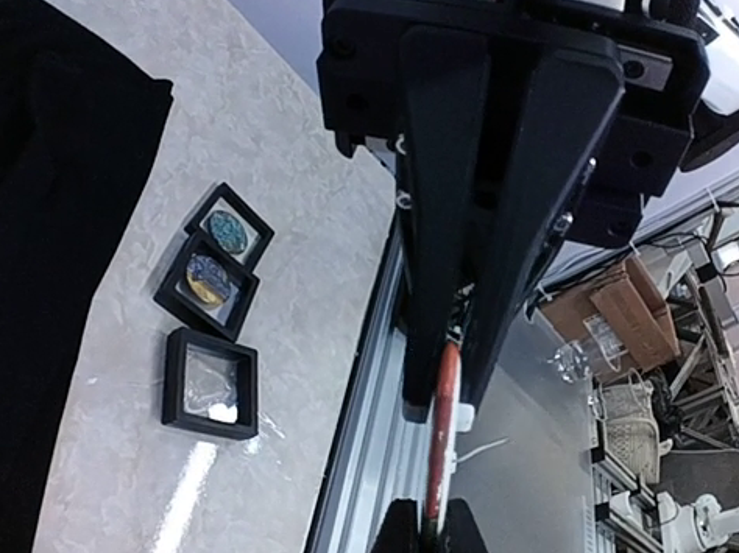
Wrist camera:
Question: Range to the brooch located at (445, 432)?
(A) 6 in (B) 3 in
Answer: (B)

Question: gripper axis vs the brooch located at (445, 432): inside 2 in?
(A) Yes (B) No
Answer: (A)

